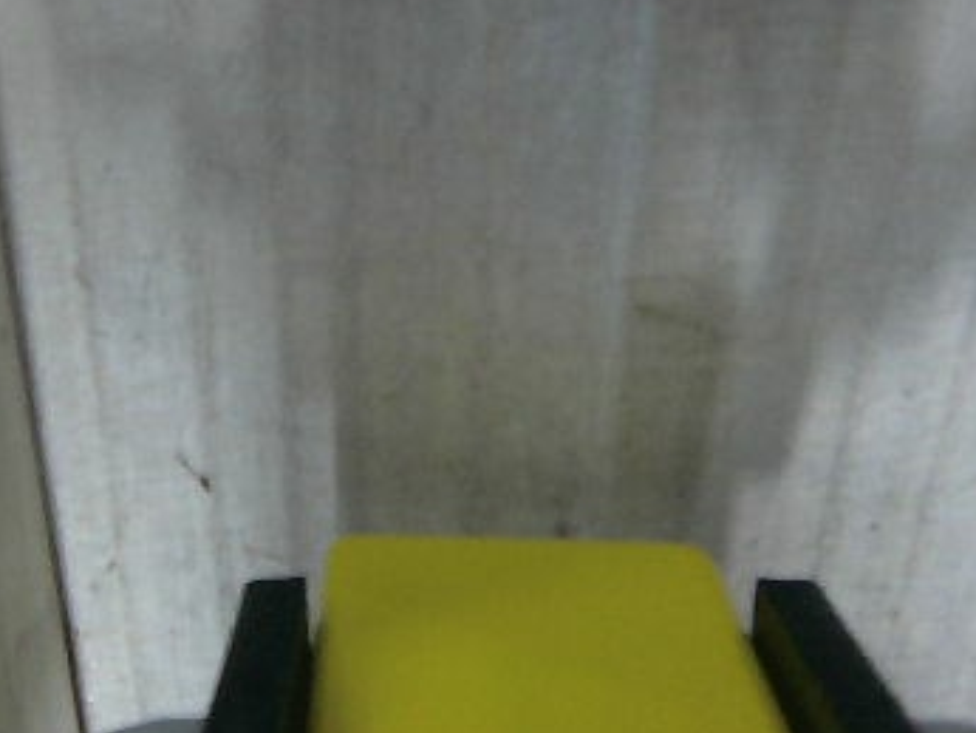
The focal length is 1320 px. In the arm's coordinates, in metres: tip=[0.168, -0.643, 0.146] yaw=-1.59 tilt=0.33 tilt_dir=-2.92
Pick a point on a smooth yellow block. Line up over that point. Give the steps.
Smooth yellow block: at (550, 728)
Going straight down, the gripper lands at: (515, 544)
Error right in the image ≈ -0.001 m
Error up in the image ≈ 0.010 m (as if seen from straight overhead; perspective puts the point's pixel below the landing spot)
Image right, in the arm's axes = (cos(yaw), sin(yaw)) = (cos(-1.59), sin(-1.59)) = (-0.019, -1.000)
Image up, in the arm's axes = (-sin(yaw), cos(yaw)) = (1.000, -0.019)
Move = error right * image right + error up * image up = -0.001 * (-0.019, -1.000) + 0.010 * (1.000, -0.019) = (0.010, 0.001) m
Target = tip + move = (0.168, -0.643) + (0.010, 0.001) = (0.178, -0.642) m
Distance to move = sqrt(0.010^2 + 0.001^2) = 0.010 m
Lined up before the move (within 0.02 m)? 0.010 < 0.02, so yes
